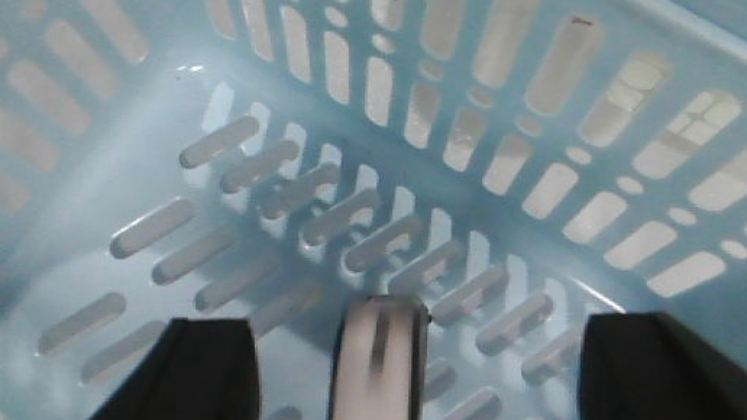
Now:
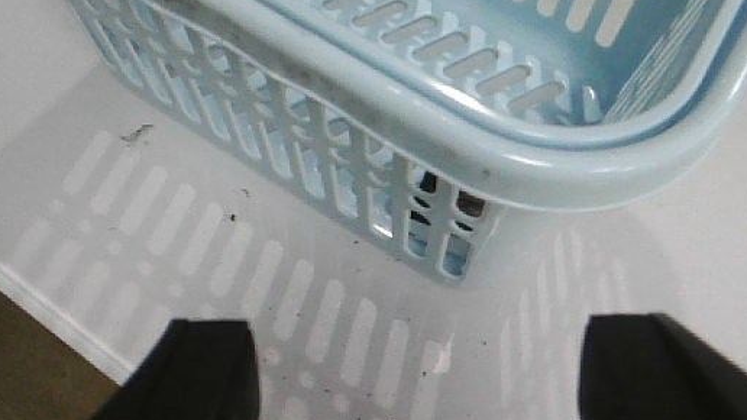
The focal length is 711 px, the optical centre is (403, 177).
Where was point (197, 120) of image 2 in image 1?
out of view
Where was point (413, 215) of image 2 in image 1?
out of view
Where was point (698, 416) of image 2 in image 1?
on the gripper
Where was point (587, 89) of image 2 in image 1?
hidden
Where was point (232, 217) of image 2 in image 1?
out of view
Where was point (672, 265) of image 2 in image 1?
out of view
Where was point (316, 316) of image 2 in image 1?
out of view
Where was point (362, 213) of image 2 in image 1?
out of view
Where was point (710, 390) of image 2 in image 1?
on the gripper
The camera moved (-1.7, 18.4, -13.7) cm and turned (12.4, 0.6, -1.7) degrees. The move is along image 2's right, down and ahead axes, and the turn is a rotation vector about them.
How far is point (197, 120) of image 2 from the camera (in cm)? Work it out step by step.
Same point in image 1: out of view, so can't triangulate
Depth by eye ≈ 37.0 cm
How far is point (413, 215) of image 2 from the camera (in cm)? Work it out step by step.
Same point in image 1: out of view, so can't triangulate
Depth by eye ≈ 31.9 cm
